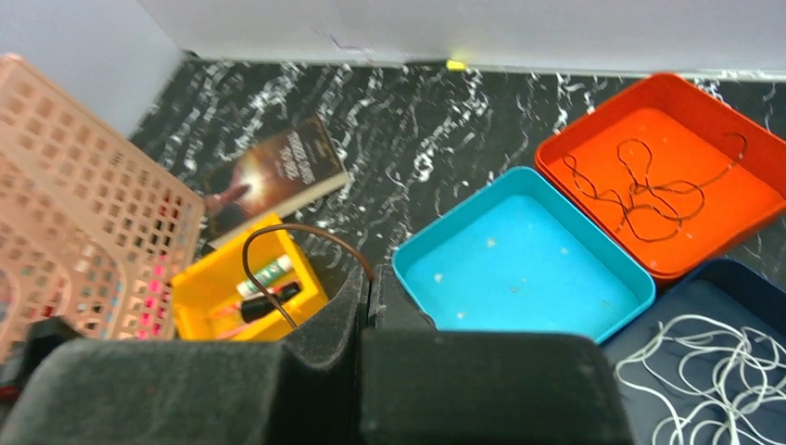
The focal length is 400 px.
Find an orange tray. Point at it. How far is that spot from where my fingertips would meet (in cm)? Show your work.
Where the fingertips would meet: at (372, 274), depth ≈ 14.9 cm
Orange tray: at (662, 113), depth ≈ 47.8 cm
Forward = object depth - fingertip depth = 47.8 - 14.9 = 32.9 cm
Right of the fingertips ≈ 33.0 cm
Down from the fingertips ≈ -15.3 cm
Total distance = √(forward² + right² + down²) = √(32.9² + 33.0² + (-15.3)²) = 49.0 cm
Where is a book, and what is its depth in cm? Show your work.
Pixel: (287, 171)
Opposite edges: (206, 213), (334, 147)
Span in pixels = √((334 - 206)² + (213 - 147)²) = 144 px
True span ≈ 20.6 cm
Depth = focal length × true span / span in pixels = 400 × 20.6 / 144 = 57.2 cm
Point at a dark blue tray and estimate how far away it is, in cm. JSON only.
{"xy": [724, 292], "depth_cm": 37.4}
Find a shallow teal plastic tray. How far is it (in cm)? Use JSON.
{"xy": [512, 266], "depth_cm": 44.0}
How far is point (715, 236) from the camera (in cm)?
40.0
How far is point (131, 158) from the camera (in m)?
0.478
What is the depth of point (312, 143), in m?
0.589
